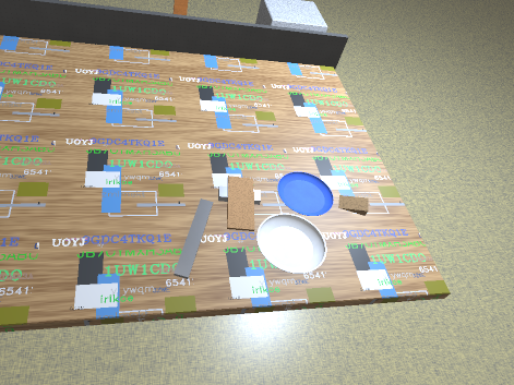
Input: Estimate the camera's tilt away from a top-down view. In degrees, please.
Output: 44°
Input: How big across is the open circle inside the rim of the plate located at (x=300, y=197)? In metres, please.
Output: 0.149 m
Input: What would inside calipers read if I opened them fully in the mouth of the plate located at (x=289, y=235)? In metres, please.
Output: 0.160 m
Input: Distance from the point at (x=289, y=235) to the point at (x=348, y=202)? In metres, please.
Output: 0.215 m
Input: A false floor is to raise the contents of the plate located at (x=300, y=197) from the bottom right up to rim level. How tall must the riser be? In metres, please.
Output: 0.012 m
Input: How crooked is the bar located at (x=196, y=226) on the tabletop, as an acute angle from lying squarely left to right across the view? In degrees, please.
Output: 80°
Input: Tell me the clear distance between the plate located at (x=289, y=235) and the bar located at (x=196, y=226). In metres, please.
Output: 0.120 m
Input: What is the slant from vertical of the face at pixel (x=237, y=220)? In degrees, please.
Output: 78°
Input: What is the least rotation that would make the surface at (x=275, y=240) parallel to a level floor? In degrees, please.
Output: 0°
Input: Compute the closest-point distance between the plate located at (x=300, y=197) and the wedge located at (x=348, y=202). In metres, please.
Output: 0.026 m
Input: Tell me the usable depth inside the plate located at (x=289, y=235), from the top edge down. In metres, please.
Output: 0.018 m
